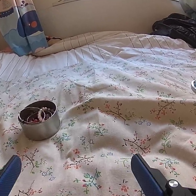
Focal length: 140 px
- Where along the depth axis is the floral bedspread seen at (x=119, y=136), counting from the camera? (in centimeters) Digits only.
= 24.2
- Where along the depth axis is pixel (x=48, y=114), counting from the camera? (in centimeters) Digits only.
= 31.5
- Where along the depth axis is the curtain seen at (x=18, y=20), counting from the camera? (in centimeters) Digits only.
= 78.2
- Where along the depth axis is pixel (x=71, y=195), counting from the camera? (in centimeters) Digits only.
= 14.4
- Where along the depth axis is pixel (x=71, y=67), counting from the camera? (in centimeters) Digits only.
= 63.5
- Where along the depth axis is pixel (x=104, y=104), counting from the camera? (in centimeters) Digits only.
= 31.0
